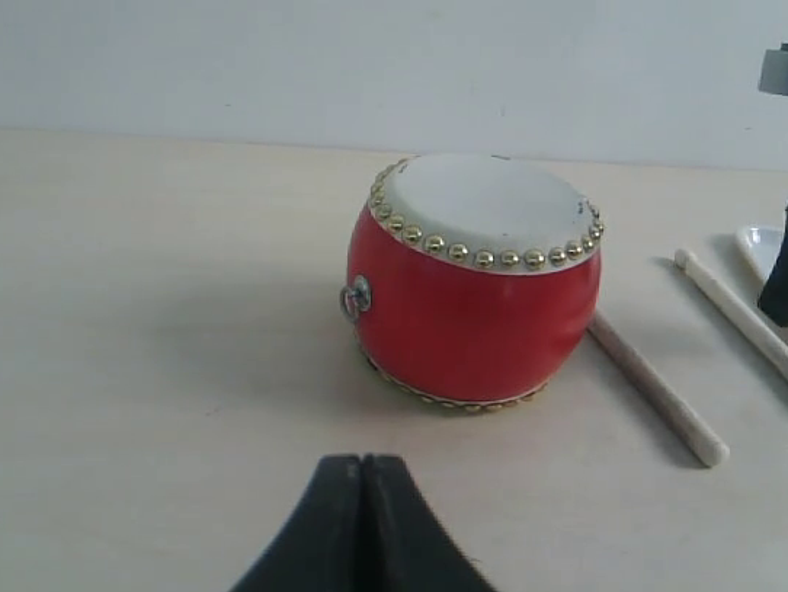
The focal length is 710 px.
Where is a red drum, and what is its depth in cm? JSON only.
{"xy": [474, 280], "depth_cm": 34.1}
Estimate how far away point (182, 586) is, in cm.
29.7
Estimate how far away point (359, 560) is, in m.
0.100
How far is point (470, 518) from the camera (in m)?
0.341
